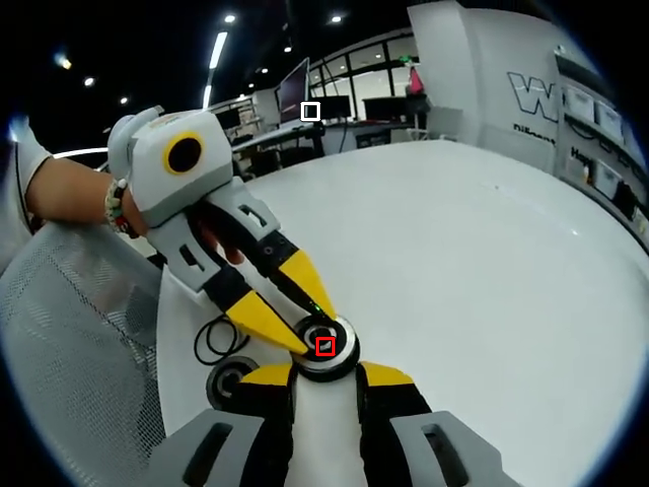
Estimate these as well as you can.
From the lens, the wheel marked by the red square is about 4.7 inches away.
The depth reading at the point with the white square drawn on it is 21.8 inches.
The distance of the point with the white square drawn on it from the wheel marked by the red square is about 26.6 inches.
